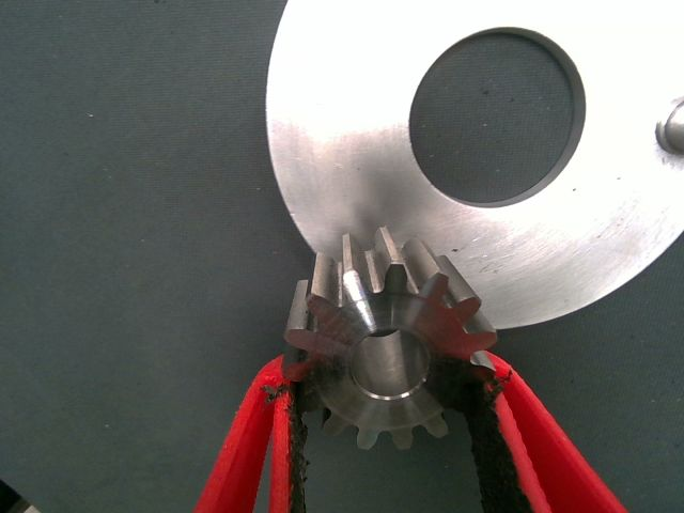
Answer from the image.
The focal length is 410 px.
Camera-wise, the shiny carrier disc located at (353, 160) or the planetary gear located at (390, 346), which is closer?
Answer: The planetary gear
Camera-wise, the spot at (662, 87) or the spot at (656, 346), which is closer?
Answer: The spot at (662, 87)
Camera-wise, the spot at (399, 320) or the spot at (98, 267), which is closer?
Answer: The spot at (399, 320)
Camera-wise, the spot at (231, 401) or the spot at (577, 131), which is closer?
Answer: The spot at (577, 131)
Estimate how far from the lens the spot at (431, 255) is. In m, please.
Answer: 0.084 metres
